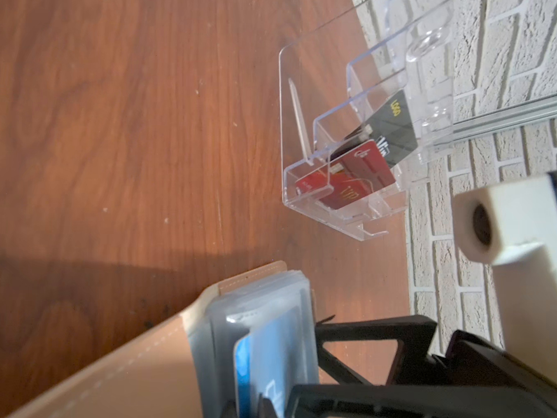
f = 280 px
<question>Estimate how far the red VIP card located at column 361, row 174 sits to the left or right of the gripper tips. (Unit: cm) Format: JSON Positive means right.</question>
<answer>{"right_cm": 8.2}</answer>
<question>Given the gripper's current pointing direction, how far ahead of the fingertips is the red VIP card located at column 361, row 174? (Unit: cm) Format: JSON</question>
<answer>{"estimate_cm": 13.9}</answer>
